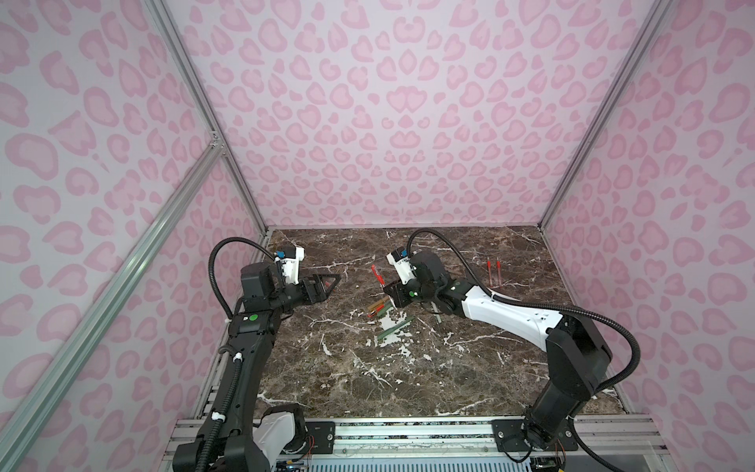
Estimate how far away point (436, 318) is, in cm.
96.2
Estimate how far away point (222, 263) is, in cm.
100.1
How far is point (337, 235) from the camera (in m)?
1.21
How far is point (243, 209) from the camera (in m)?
1.15
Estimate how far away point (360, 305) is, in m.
1.00
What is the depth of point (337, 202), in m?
1.18
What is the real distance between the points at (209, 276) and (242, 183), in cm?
61.2
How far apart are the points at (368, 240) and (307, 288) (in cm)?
54.1
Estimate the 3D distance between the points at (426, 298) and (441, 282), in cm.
6.7
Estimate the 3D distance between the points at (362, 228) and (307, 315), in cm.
43.0
